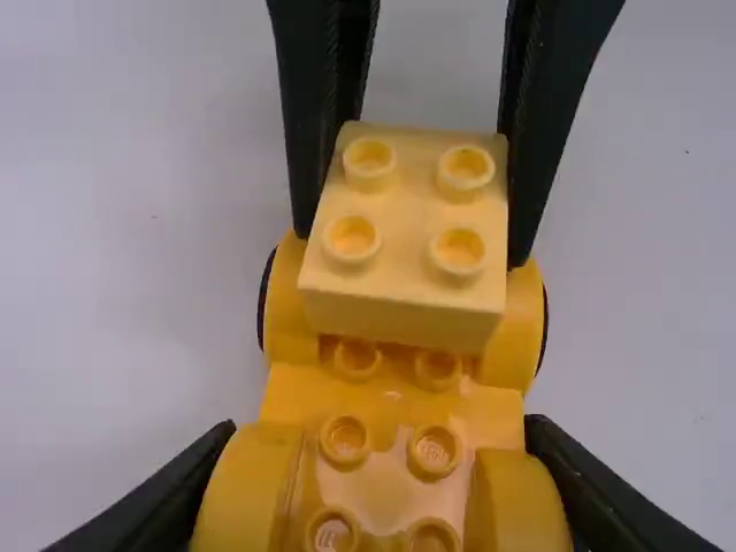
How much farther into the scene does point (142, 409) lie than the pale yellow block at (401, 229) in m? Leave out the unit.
0.027
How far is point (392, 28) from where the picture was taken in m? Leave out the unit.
0.189
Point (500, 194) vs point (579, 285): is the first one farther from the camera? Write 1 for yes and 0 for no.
0
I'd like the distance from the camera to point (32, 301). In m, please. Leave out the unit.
0.115
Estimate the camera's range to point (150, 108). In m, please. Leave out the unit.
0.156
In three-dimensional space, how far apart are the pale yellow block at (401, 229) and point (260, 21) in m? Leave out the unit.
0.159
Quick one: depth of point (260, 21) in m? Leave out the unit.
0.187
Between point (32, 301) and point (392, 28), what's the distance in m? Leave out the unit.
0.165
